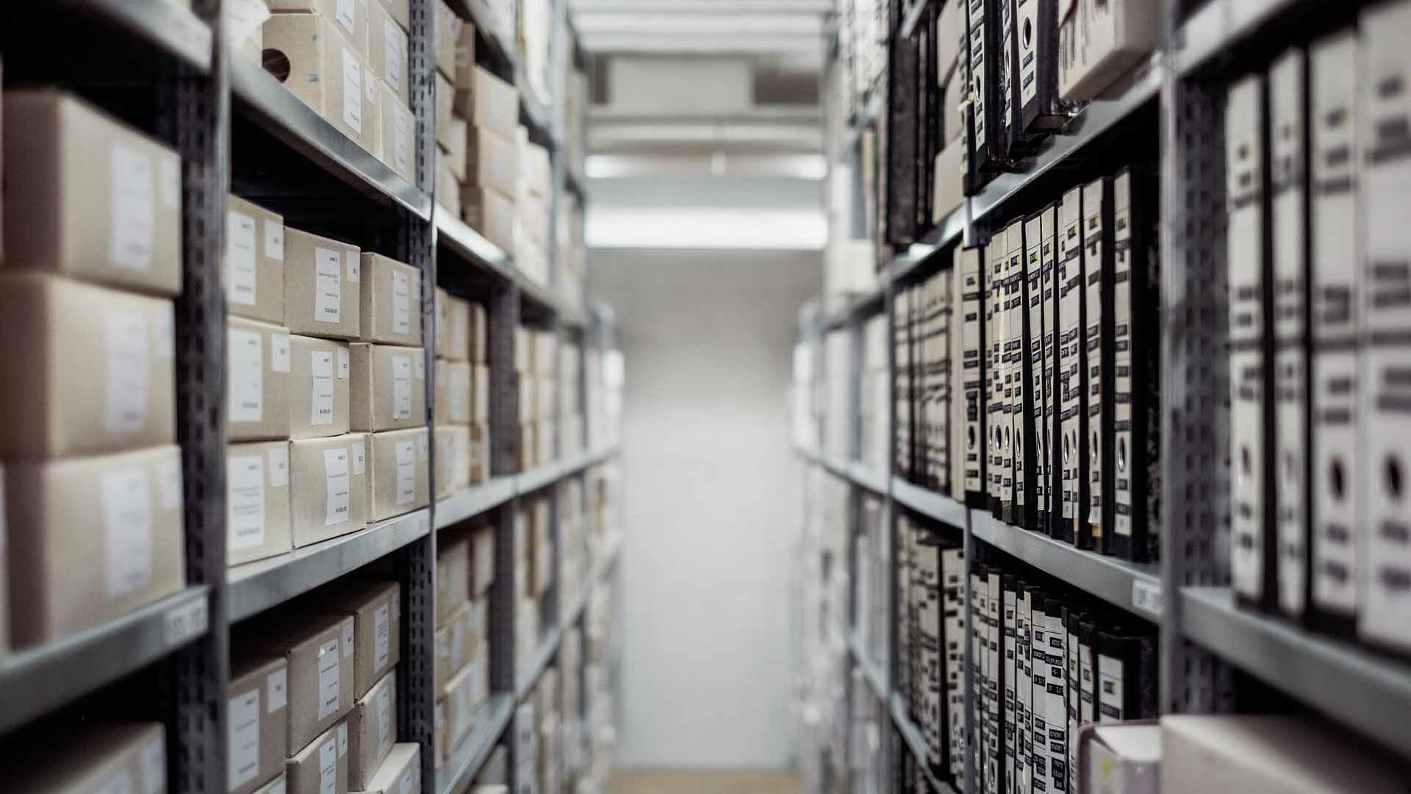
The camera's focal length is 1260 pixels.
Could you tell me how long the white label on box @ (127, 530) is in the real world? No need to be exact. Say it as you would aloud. Nine centimetres.
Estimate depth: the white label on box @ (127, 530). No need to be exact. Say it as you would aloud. Ninety-four centimetres.
